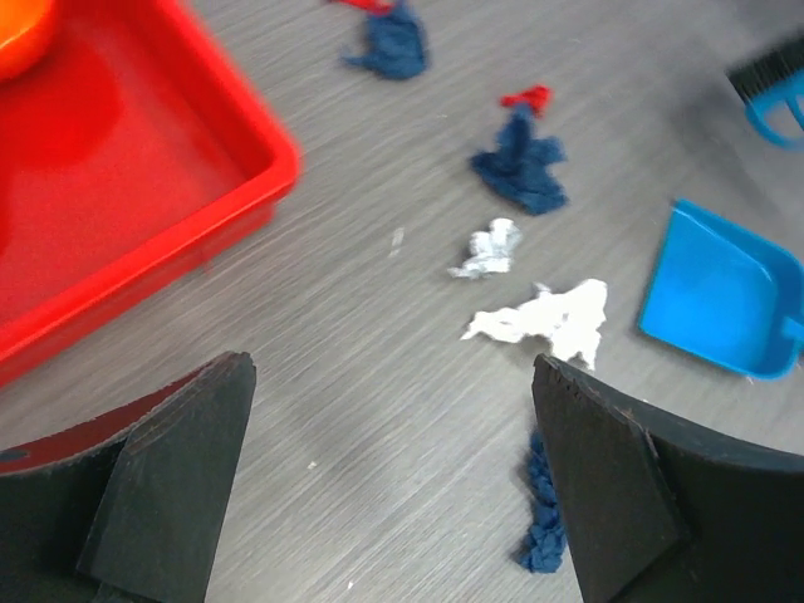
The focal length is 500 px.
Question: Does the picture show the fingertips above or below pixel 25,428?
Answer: In the picture, the fingertips are above pixel 25,428.

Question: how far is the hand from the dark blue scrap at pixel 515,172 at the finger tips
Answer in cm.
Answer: About 25.0 cm from the dark blue scrap at pixel 515,172.

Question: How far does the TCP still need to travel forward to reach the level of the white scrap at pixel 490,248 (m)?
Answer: 0.165 m more.

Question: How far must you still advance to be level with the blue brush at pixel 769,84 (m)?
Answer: 0.274 m along the approach axis.

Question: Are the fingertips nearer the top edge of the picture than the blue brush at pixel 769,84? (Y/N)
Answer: N.

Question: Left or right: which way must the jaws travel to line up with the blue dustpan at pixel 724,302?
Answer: Looks like right.

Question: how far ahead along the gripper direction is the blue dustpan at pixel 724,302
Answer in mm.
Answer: It's 165 mm.

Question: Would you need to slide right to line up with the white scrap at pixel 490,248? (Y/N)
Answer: Y.

